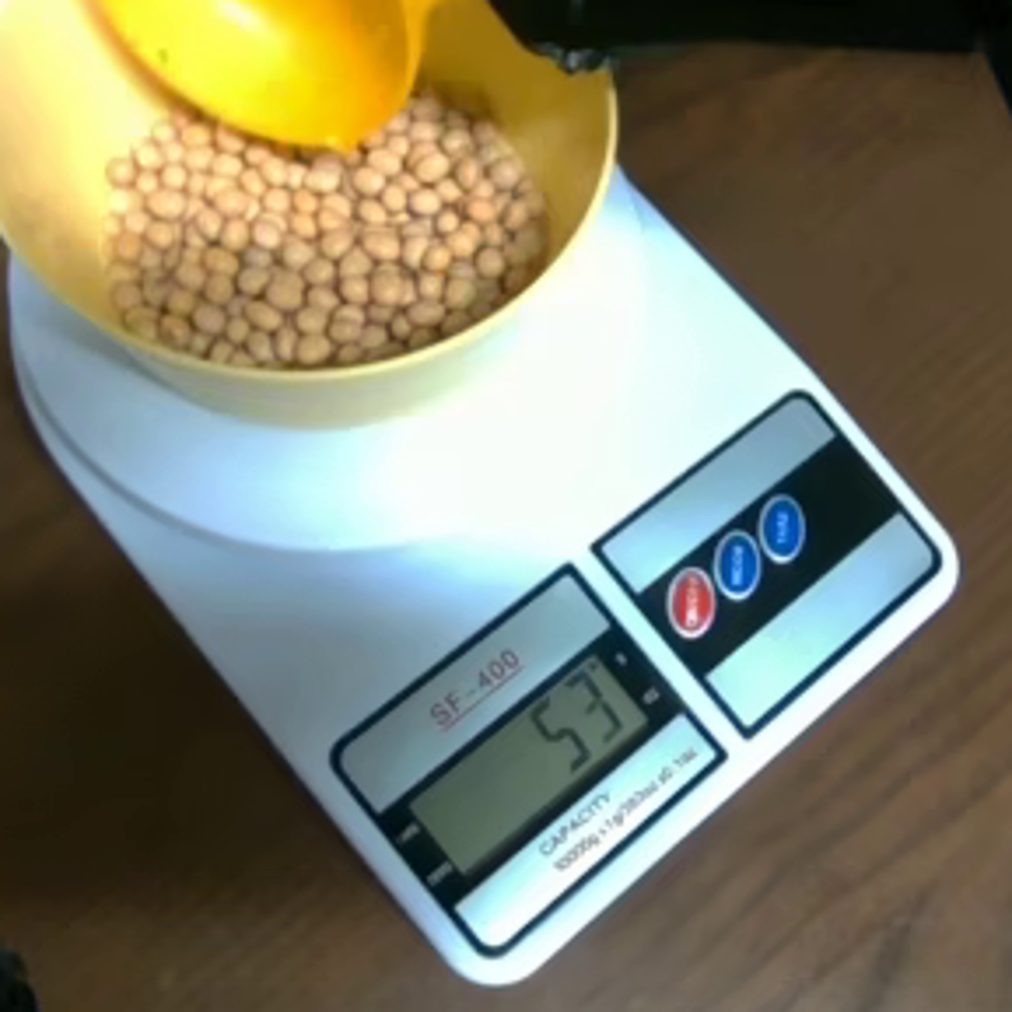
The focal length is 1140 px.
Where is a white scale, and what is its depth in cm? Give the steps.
Location: (541, 593)
Edge pixels: (217, 667), (698, 260)
Size in pixels = sqrt((698 - 217)^2 + (667 - 260)^2) = 630 px
Physical size ≈ 15.0 cm
Depth = focal length * physical size / size in pixels = 1140 * 15.0 / 630 = 27.1 cm
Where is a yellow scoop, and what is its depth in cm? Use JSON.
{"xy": [281, 43], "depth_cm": 22.4}
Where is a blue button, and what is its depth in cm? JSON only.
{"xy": [779, 513], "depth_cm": 26.7}
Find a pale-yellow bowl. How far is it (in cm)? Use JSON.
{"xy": [64, 103], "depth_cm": 22.8}
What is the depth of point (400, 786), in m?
0.236
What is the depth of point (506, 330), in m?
0.217
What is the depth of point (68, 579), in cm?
26.2
